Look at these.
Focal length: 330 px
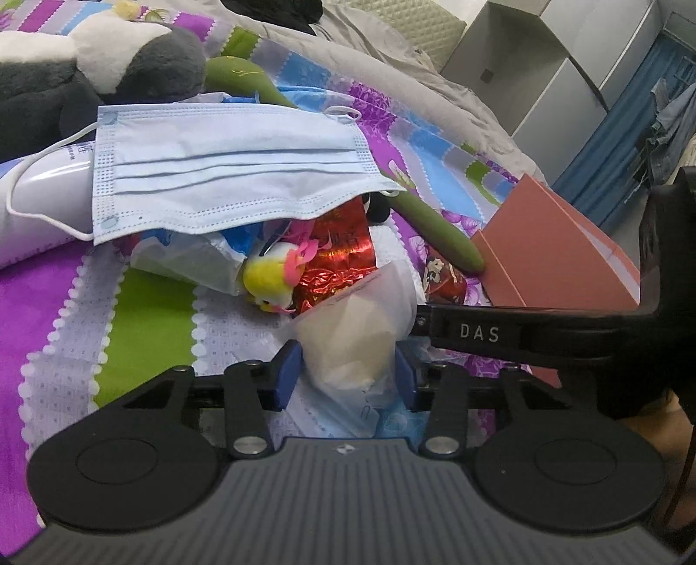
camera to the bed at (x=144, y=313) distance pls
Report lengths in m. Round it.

Approximately 0.15 metres

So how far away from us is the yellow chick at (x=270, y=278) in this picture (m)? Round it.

Approximately 0.17 metres

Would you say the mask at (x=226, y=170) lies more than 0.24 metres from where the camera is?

No

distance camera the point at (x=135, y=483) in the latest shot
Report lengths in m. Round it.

Approximately 0.04 metres

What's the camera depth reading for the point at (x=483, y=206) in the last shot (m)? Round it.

Approximately 0.49 metres

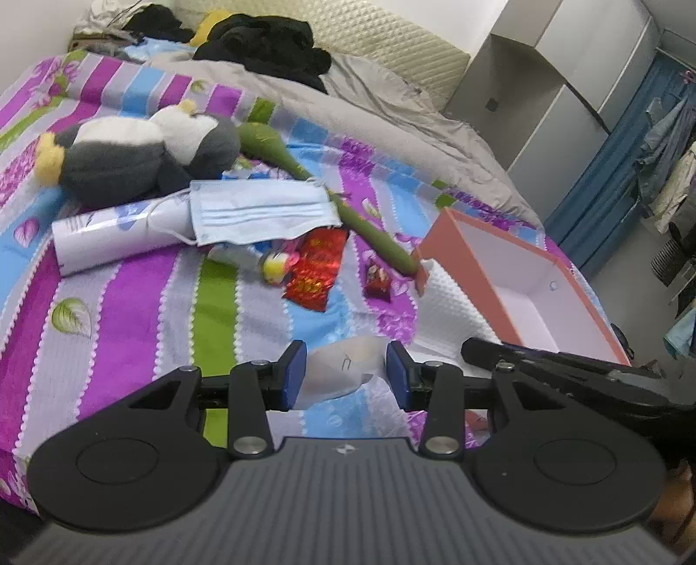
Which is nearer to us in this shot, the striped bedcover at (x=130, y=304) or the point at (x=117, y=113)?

The striped bedcover at (x=130, y=304)

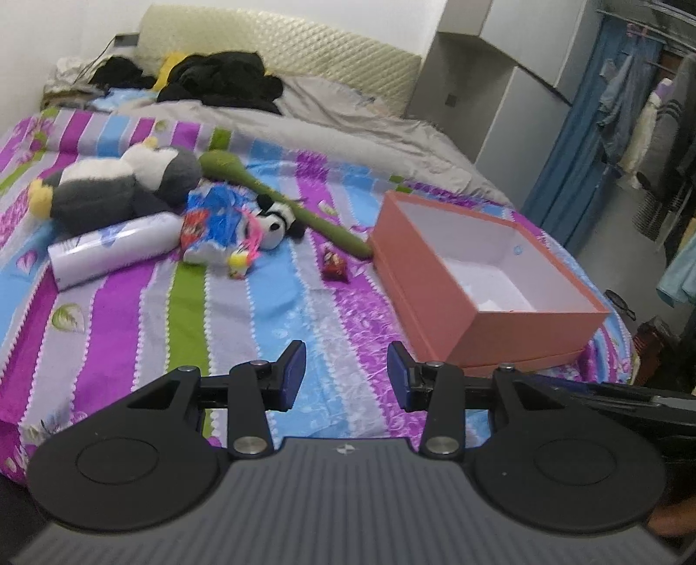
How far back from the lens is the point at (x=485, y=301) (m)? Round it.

Approximately 0.57 metres

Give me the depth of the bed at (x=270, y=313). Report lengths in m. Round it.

Approximately 0.40 metres

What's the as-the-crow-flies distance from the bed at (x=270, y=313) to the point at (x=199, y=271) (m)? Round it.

Approximately 0.13 metres

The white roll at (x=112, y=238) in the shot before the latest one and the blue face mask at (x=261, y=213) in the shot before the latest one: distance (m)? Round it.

Approximately 0.18 metres

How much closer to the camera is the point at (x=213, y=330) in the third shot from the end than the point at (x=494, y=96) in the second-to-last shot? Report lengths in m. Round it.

1.79 metres

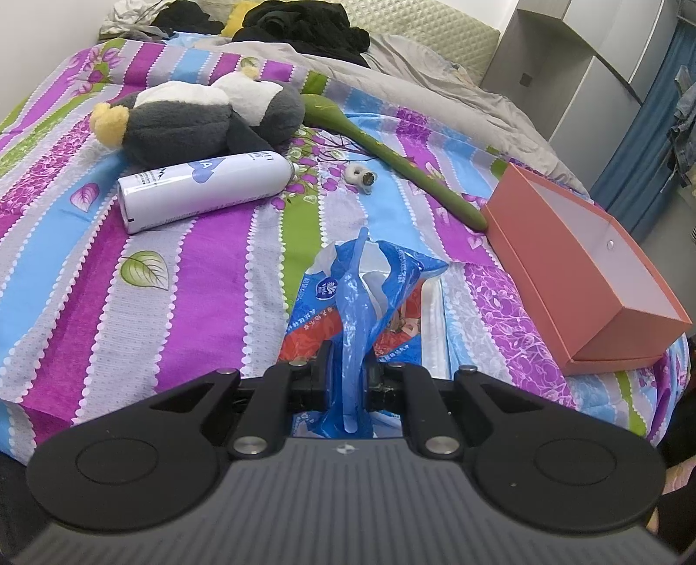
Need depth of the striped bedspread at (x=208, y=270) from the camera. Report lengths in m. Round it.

Approximately 0.27 metres

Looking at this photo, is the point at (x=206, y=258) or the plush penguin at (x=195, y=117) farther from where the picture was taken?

The plush penguin at (x=195, y=117)

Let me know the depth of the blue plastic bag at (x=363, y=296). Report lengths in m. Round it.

Approximately 0.14 metres

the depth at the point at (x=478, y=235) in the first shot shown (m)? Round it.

Approximately 0.35 metres

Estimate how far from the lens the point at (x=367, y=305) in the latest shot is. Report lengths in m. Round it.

Approximately 0.14 metres

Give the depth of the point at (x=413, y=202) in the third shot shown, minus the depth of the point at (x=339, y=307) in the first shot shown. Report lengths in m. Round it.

0.42 metres

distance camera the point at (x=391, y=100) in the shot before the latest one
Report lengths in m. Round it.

Approximately 1.98 metres

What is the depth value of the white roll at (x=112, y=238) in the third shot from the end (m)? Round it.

Approximately 0.28 metres

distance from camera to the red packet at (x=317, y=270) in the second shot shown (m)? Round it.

Approximately 0.39 metres

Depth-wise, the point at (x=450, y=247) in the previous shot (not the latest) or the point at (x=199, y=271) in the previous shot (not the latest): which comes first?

The point at (x=199, y=271) in the previous shot (not the latest)

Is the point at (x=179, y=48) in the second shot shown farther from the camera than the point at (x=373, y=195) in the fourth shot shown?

Yes

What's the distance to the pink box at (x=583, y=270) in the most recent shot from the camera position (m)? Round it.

Approximately 0.29 metres

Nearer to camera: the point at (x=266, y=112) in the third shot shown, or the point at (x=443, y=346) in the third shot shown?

The point at (x=443, y=346) in the third shot shown

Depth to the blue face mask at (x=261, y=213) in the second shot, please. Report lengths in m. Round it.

Approximately 0.38 metres

